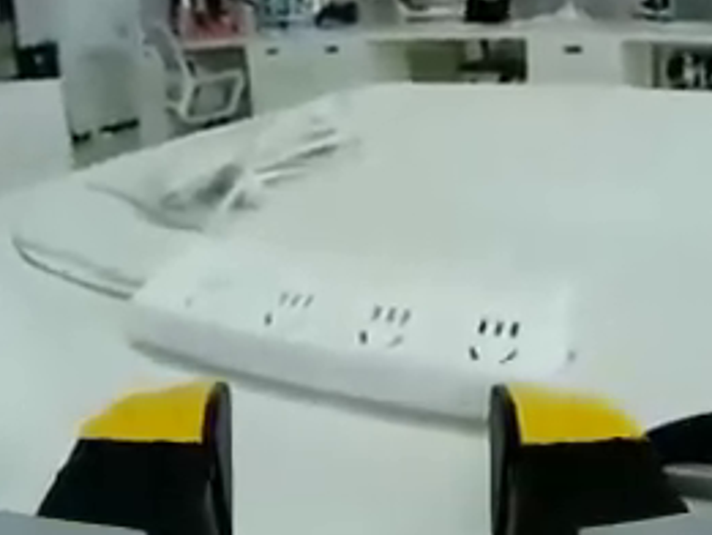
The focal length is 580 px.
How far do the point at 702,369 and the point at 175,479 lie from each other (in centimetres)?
21.3

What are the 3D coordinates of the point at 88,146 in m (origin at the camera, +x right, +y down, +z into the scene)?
(-1.928, -0.799, 3.777)

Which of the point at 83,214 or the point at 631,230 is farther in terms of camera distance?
the point at 83,214

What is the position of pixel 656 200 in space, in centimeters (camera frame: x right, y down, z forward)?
(21.8, -4.0, 38.0)

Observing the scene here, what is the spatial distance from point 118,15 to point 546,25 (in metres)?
3.246

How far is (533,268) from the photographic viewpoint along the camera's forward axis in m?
0.317

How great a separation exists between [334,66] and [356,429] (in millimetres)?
2603

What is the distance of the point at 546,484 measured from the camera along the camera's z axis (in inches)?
3.00

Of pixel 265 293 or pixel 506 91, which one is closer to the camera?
pixel 265 293

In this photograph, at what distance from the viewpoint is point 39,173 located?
1846 millimetres

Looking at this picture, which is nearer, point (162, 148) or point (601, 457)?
point (601, 457)

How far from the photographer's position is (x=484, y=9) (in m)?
2.737

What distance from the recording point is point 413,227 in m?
0.388

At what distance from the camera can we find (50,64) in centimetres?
373.2

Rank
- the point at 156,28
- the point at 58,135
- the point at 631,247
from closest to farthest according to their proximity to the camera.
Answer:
the point at 631,247 < the point at 58,135 < the point at 156,28

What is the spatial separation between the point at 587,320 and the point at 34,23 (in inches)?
186.41

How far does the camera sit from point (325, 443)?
0.689ft

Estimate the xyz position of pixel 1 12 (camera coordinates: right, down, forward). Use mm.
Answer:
(-3170, -2065, 4023)

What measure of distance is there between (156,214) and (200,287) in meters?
0.207

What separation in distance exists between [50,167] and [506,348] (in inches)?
81.64

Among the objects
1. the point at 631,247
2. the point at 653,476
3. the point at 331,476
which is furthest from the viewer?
the point at 631,247

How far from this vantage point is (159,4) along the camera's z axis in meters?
3.211

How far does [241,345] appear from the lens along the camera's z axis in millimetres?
243
